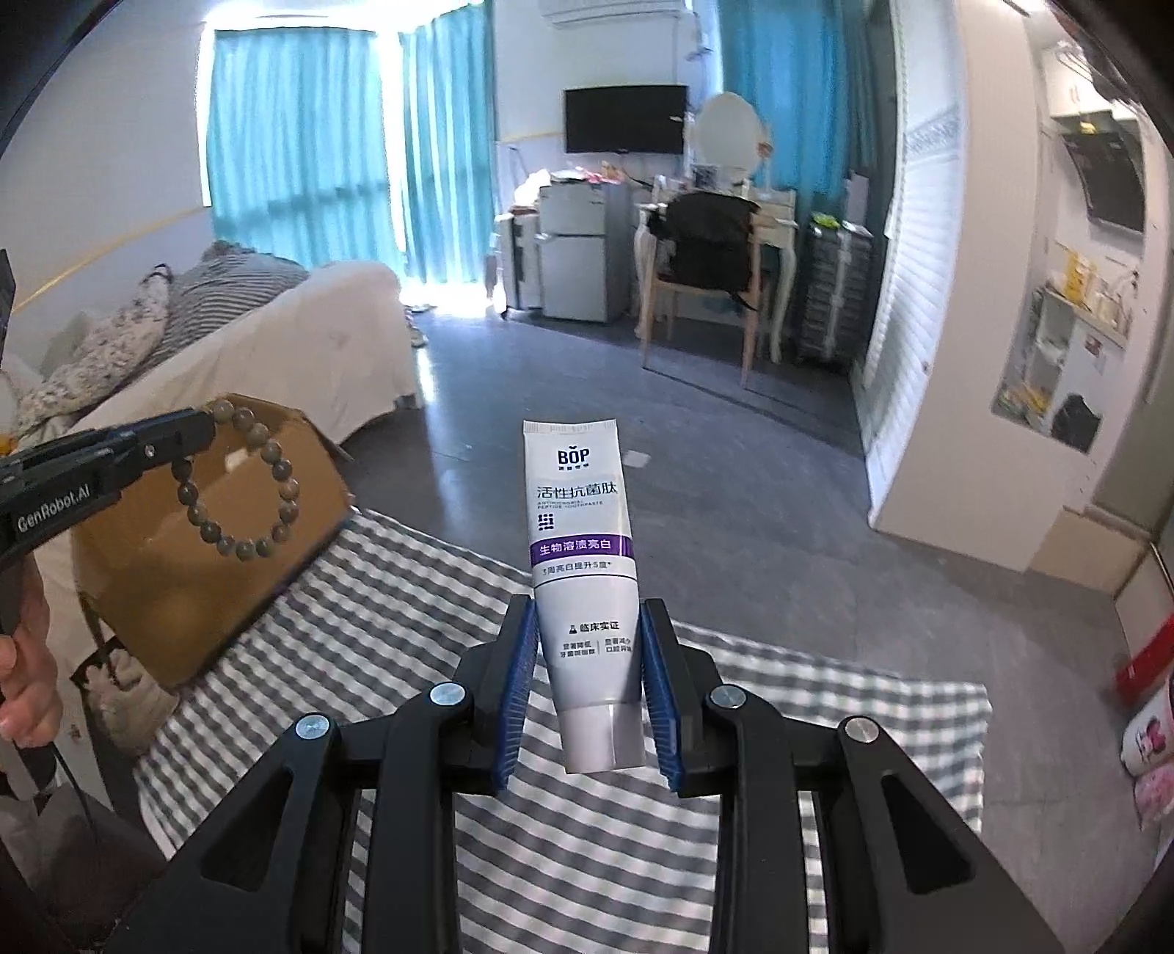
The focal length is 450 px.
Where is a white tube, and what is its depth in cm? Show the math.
Location: (577, 501)
Edges: (536, 599), (637, 587)
Span in the image = √((637 - 536)² + (599 - 587)²) = 102 px
Actual span ≈ 2.6 cm
Depth = focal length · actual span / span in the image = 450 · 2.6 / 102 = 11.5 cm
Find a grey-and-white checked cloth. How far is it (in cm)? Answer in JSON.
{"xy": [569, 862], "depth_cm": 18.4}
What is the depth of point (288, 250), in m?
2.175
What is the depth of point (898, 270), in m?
1.178
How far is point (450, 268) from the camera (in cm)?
307.2
